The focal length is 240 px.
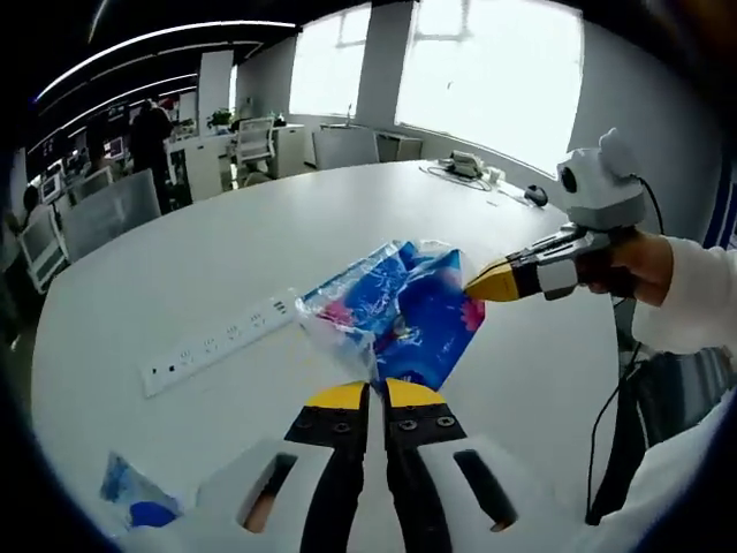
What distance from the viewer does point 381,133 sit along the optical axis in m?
2.042

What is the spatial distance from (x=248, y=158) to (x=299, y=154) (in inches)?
29.08

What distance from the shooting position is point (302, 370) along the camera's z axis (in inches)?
10.74

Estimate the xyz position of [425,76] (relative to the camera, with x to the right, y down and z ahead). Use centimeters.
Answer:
(50.7, -199.8, 183.4)

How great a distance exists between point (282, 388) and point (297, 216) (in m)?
0.446

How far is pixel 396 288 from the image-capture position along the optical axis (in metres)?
0.179

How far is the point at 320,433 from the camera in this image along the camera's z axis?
6.7 cm

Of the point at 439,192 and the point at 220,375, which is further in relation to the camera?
the point at 439,192

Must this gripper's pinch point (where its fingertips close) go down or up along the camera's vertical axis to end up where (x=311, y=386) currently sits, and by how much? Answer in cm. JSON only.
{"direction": "down", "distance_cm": 8.3}

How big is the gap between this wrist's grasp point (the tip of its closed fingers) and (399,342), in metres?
0.030

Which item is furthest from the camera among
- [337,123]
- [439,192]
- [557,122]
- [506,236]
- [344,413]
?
[337,123]

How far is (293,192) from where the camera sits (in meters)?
0.706

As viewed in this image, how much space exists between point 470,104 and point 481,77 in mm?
311

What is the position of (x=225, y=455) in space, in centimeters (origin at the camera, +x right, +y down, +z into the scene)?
(-15.9, 19.2, 16.5)

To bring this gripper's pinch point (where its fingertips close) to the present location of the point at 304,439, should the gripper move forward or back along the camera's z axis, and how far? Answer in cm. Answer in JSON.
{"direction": "back", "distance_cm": 6.2}

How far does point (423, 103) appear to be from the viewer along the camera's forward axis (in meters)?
2.006

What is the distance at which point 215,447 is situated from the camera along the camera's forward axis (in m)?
0.168

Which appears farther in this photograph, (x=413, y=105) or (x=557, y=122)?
(x=413, y=105)

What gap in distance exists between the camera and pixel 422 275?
181 mm

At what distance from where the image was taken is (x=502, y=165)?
174.4 cm

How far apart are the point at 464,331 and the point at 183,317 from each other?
38.9 cm

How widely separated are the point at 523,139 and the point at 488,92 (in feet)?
1.751

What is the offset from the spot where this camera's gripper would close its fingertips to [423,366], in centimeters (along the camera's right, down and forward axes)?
(3.2, 0.8, 1.8)

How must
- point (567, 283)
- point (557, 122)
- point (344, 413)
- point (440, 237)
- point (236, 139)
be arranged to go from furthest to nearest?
point (236, 139) > point (557, 122) > point (440, 237) > point (567, 283) > point (344, 413)

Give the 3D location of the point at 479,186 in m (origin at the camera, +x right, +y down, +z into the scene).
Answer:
(0.537, -0.451, 1.118)

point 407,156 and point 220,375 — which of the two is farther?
point 407,156

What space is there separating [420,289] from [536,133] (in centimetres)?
215.9
